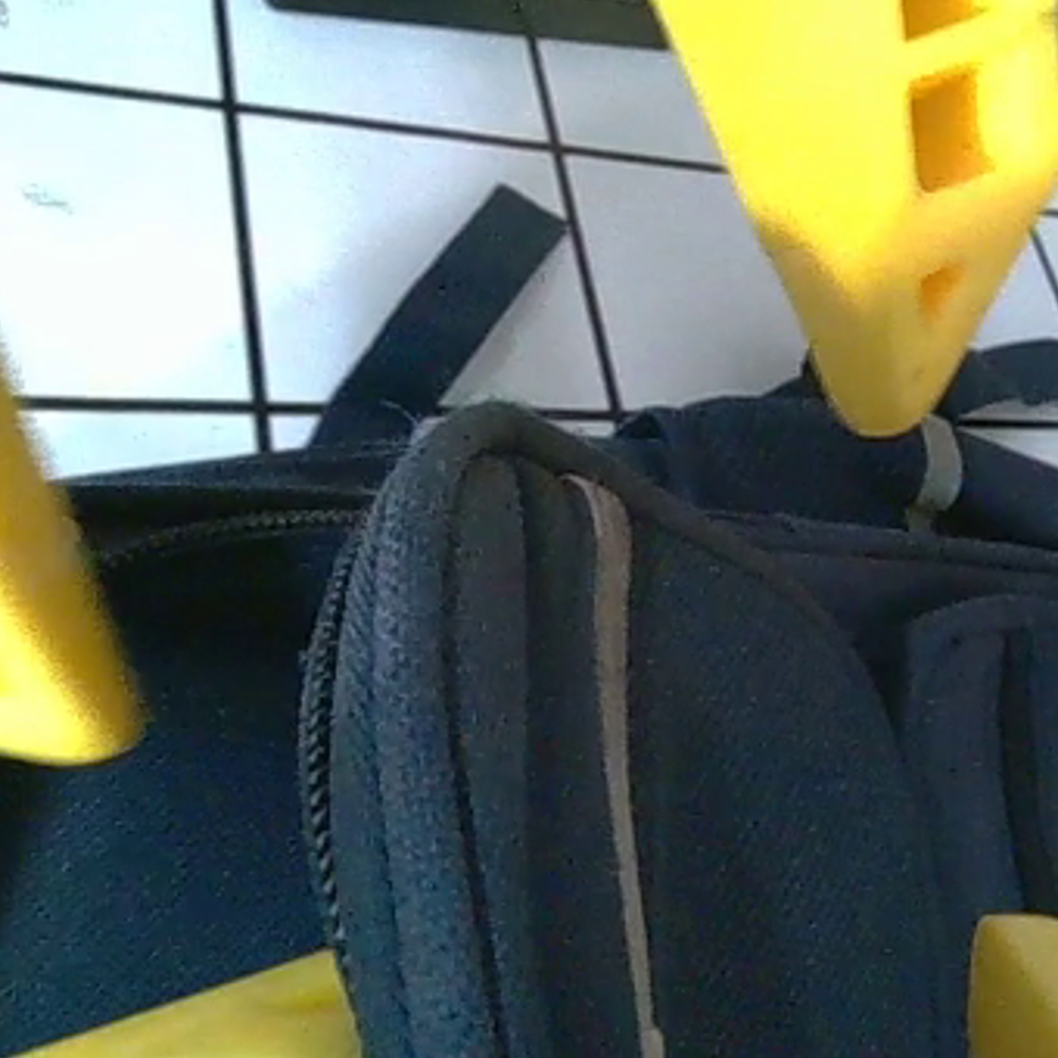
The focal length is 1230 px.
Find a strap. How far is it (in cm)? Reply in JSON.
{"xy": [452, 306], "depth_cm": 34.9}
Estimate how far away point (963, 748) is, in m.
0.245
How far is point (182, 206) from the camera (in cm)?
32.9
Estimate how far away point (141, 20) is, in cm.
34.9
